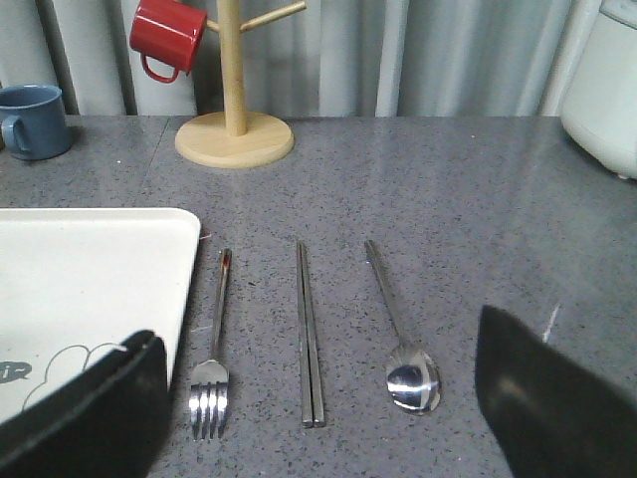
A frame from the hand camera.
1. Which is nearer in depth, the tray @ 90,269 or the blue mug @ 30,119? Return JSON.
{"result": "tray"}
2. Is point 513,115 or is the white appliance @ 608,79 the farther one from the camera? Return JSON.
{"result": "point 513,115"}
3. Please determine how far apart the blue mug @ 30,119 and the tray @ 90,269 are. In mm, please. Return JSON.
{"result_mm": 230}
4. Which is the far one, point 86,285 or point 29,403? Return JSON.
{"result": "point 86,285"}
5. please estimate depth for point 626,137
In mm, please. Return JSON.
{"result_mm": 548}
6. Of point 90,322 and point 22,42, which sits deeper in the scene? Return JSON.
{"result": "point 22,42"}
